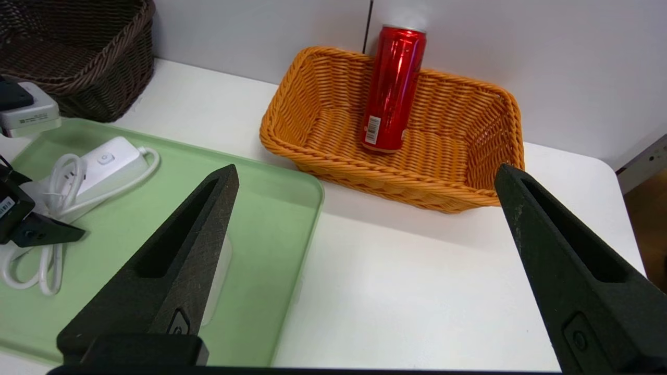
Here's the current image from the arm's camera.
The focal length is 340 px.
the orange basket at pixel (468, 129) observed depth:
48.2 cm
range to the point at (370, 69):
46.9 cm
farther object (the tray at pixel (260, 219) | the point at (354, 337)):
the tray at pixel (260, 219)
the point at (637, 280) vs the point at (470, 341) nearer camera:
the point at (637, 280)
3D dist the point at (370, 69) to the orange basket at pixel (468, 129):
16.4 cm
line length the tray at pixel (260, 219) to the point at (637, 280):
36.9 cm
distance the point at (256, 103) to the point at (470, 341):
42.8 cm
